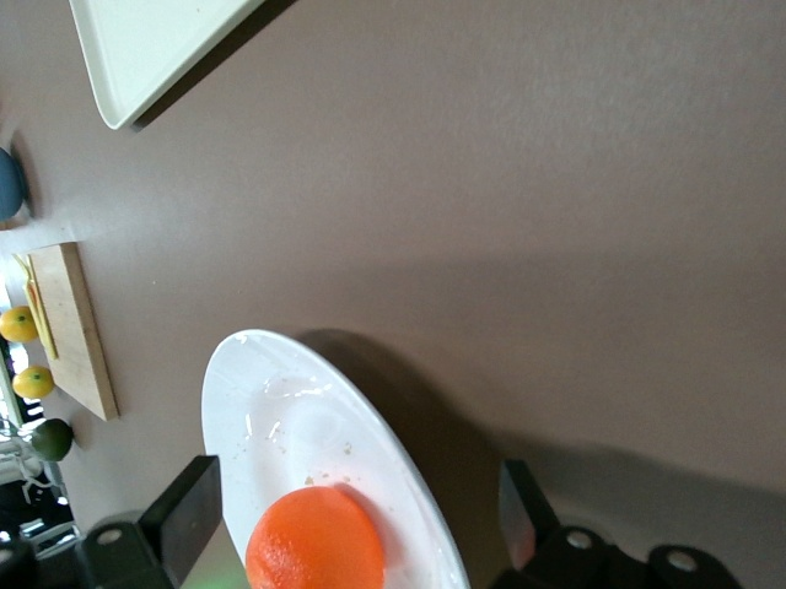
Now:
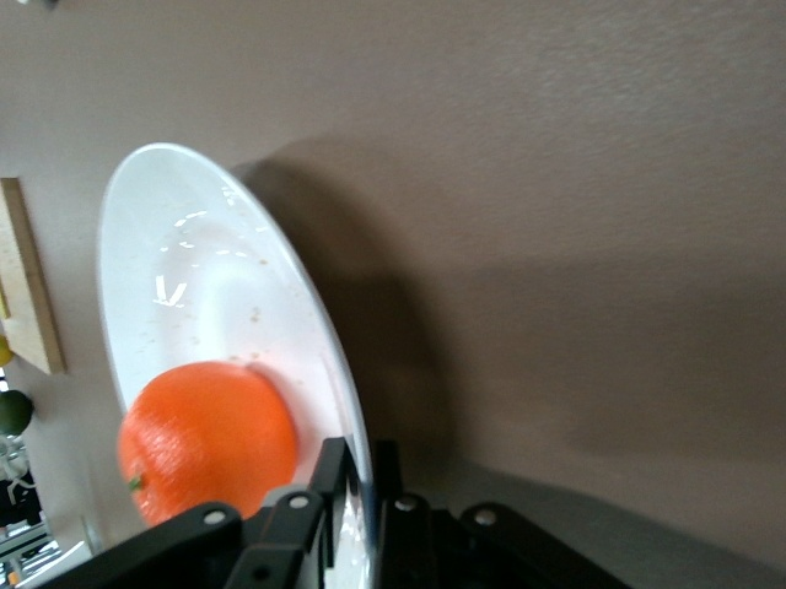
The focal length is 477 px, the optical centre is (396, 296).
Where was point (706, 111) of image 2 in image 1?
[728, 424]
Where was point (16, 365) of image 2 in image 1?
[57, 395]
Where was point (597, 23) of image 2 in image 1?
[651, 342]
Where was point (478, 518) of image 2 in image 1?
on the gripper
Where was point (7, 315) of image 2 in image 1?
[55, 356]
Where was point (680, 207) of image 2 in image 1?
[708, 477]
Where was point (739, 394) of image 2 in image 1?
out of view
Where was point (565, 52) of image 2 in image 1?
[626, 350]
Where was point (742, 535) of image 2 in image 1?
out of view
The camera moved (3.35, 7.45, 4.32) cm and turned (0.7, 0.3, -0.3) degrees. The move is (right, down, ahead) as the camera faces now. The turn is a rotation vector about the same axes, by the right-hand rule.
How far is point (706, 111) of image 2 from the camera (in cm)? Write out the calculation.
Same point in image 1: (728, 424)
Lens distortion: small
With the camera's turn undone = (728, 424) rotated by (-0.7, -0.3, 0.3) degrees = (725, 432)
Shift in y = 432 − 111 = 321 px
Pixels from centre = 432 − 296 = 136 px
Depth = (focal length × move down − pixels from centre × move ahead) ÷ shift = (477 × 7.45 − 136 × 4.32) ÷ 321 = (3553.65 − 587.52) ÷ 321 = 2966.13 ÷ 321 = 9.2 cm
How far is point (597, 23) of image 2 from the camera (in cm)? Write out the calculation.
Same point in image 1: (651, 342)
Lens distortion: small
With the camera's turn undone = (651, 342) rotated by (-0.7, -0.3, 0.3) degrees = (648, 349)
Shift in y = 349 − 23 = 326 px
Pixels from centre = 349 − 296 = 53 px
Depth = (focal length × move down − pixels from centre × move ahead) ÷ shift = (477 × 7.45 − 53 × 4.32) ÷ 326 = (3553.65 − 228.96) ÷ 326 = 3324.69 ÷ 326 = 10.2 cm
